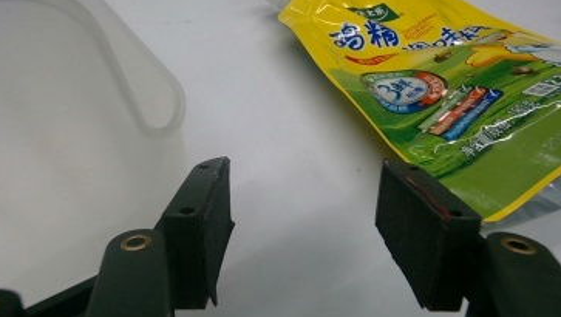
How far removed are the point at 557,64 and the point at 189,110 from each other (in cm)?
16.3

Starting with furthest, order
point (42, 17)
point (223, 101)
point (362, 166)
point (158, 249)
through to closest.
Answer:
point (42, 17) → point (223, 101) → point (362, 166) → point (158, 249)

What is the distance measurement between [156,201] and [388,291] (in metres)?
0.094

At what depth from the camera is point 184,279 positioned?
7.1 centimetres

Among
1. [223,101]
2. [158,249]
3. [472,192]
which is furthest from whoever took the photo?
[223,101]

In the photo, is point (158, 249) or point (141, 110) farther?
point (141, 110)

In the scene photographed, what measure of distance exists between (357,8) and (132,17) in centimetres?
15.2

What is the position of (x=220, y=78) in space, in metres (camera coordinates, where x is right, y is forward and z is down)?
(-0.033, 0.185, -0.044)

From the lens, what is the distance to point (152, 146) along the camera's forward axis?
15.1 centimetres

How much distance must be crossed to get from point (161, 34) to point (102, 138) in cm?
9.0

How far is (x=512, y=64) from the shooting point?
0.153 meters

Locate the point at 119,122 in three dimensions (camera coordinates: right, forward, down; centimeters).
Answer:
(-7.7, 16.0, -1.7)

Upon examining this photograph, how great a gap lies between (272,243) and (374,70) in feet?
0.371

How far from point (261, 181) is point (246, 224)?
2.1 cm

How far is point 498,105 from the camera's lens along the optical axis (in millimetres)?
132

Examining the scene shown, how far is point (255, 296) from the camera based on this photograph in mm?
110

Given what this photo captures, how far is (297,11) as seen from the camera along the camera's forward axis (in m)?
0.205

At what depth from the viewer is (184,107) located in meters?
0.168

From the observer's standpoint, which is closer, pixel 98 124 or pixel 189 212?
pixel 189 212

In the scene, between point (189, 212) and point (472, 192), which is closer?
point (189, 212)

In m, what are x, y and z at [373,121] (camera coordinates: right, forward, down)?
(0.038, 0.140, -0.015)

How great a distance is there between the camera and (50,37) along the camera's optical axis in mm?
204

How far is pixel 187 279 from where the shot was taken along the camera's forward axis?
0.071m
